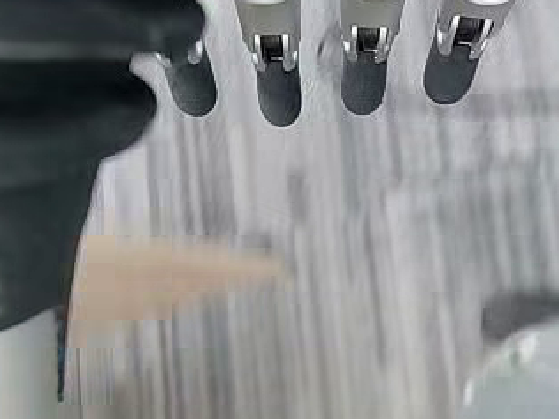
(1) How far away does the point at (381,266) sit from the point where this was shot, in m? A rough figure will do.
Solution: 0.60 meters
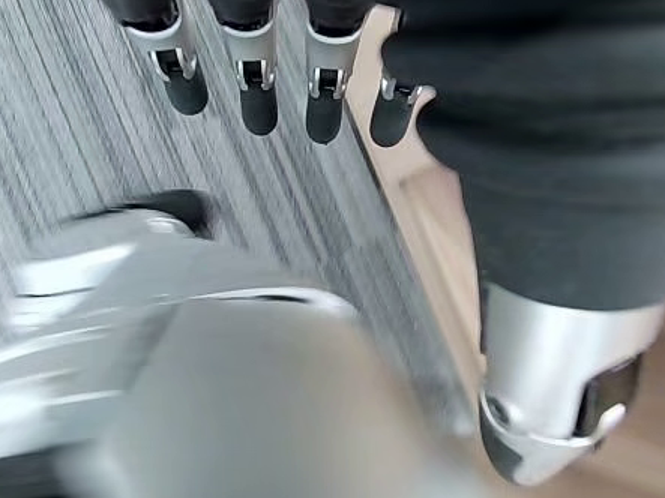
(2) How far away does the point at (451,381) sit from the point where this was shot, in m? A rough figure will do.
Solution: 0.75 meters
